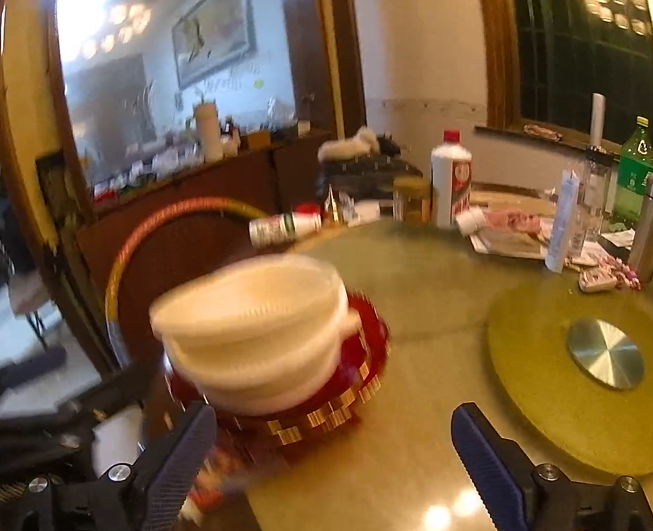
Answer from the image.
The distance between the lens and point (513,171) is 150.3 cm.
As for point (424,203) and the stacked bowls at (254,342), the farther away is point (424,203).
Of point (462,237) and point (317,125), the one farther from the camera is point (317,125).
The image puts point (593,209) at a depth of 51.1 cm.
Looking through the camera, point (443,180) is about 55.4 cm away.
